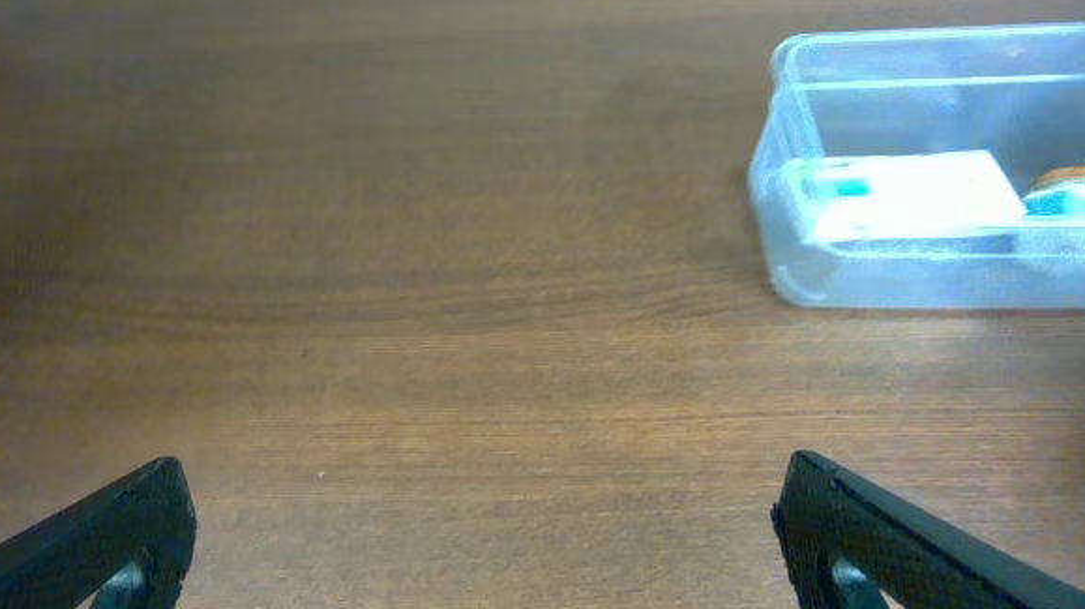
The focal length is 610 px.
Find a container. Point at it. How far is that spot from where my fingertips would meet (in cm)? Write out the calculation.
Where the fingertips would meet: at (485, 488), depth ≈ 9.5 cm
Container: at (928, 118), depth ≈ 38.3 cm
Forward = object depth - fingertip depth = 38.3 - 9.5 = 28.8 cm
Right of the fingertips ≈ 27.8 cm
Down from the fingertips ≈ -13.2 cm
Total distance = sqrt(forward^2 + right^2 + down^2) = sqrt(28.8^2 + 27.8^2 + (-13.2)^2) = 42.1 cm
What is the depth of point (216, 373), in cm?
36.6
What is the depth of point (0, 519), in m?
0.329
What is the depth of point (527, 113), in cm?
45.9
